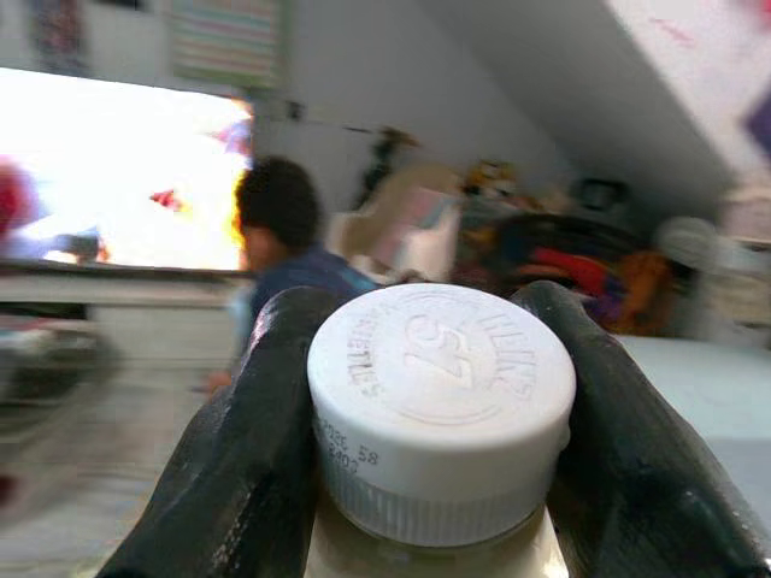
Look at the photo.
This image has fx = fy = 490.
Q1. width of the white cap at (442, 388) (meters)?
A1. about 0.03 meters

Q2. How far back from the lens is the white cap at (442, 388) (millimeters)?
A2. about 61 millimeters

